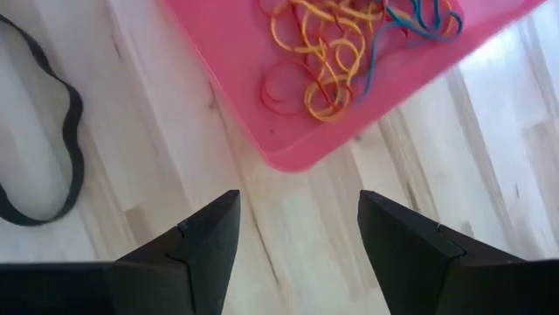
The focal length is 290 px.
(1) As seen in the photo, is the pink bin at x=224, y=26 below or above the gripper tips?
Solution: Above.
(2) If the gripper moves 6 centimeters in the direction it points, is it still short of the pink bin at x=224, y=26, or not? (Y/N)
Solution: Y.
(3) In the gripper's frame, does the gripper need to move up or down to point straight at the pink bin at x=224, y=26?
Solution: Up.
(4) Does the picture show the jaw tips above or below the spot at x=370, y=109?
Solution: Below.
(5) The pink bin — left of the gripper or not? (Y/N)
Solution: Y.
